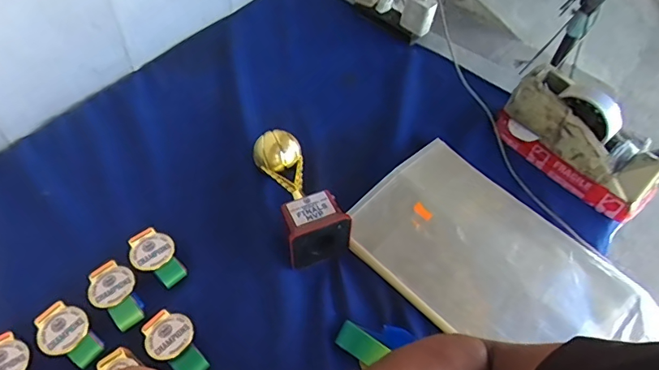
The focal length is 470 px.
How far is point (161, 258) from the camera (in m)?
0.54
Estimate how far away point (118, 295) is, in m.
0.51
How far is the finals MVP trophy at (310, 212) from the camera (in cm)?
58.1
